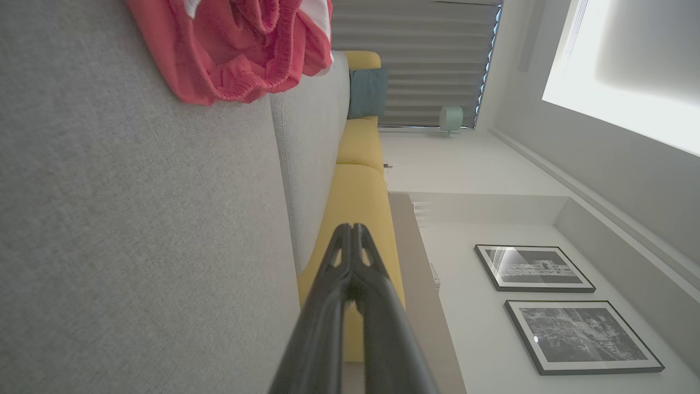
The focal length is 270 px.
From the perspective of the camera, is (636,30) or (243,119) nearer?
(243,119)

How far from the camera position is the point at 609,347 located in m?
1.244

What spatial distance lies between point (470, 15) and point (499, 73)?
0.797 metres

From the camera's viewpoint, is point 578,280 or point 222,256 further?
point 578,280

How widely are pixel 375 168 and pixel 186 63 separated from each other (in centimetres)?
165.2

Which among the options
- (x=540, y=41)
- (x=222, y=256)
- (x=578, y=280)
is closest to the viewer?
(x=222, y=256)

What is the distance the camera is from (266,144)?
35.4 cm

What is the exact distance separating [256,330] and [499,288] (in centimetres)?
168.7

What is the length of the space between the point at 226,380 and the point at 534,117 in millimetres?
3624

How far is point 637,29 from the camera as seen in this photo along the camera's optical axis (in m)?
1.750

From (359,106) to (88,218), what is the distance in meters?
2.784

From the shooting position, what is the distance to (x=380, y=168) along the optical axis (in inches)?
73.18

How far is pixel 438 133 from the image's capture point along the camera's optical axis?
3.561 m

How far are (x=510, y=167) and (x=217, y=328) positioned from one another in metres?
2.940

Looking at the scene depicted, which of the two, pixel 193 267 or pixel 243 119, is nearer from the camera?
pixel 193 267

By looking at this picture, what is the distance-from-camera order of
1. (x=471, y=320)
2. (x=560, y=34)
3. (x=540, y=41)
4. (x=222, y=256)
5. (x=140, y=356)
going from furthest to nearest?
(x=540, y=41) > (x=560, y=34) > (x=471, y=320) > (x=222, y=256) > (x=140, y=356)

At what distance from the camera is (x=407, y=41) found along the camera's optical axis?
3237mm

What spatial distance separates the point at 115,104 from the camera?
0.436 ft

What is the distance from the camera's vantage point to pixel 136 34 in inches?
5.64

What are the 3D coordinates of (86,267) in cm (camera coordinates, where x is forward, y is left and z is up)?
(12.2, 12.6, -2.8)

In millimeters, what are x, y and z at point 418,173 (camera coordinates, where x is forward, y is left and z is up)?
(2436, -621, 324)

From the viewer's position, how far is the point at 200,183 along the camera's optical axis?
205 millimetres

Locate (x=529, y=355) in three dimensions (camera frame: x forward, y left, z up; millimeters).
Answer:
(1258, -871, -714)
